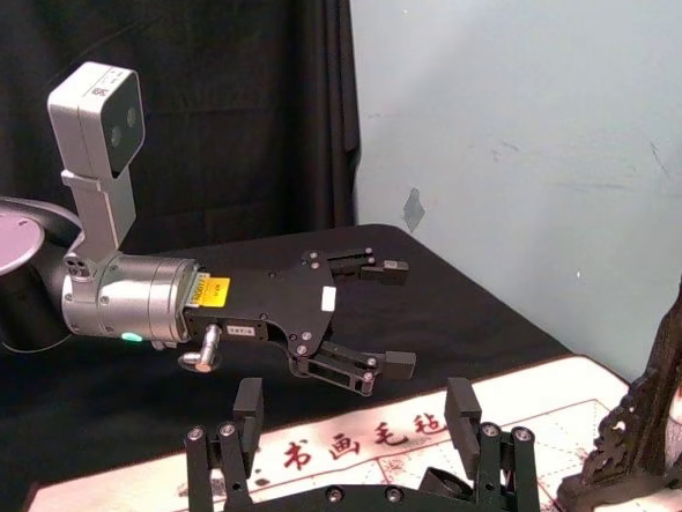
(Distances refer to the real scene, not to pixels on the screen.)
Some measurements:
Next, the distance between point [568, 119] and point [502, 89].
Answer: Approx. 10.3 cm.
Next, the distance between point [150, 116] and point [535, 409].
Answer: Approx. 72.8 cm.
Next, the distance between point [88, 224] and point [521, 87].
Answer: Approx. 43.7 cm.
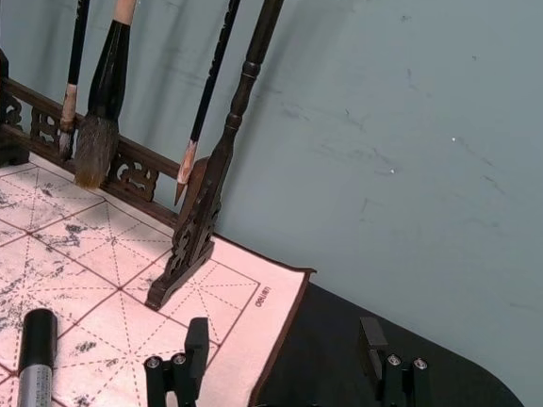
Next, the distance between point [526, 292] and point [312, 75].
Answer: Approx. 31.1 cm.
Next, the distance between point [512, 66] and point [310, 222].
Answer: Approx. 23.7 cm.
Next, the distance between point [223, 92] and point [444, 306].
Answer: Approx. 33.4 cm.
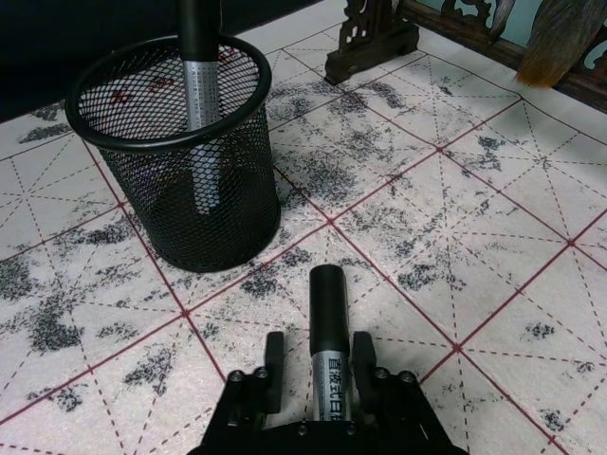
Next, the distance between point [250, 118] and point [183, 259].
Answer: Approx. 9.1 cm.
Next, the distance between point [41, 87] and point [354, 172].
Answer: Approx. 30.2 cm.
Next, the distance between point [596, 366] and point [339, 92].
Answer: Approx. 25.5 cm.
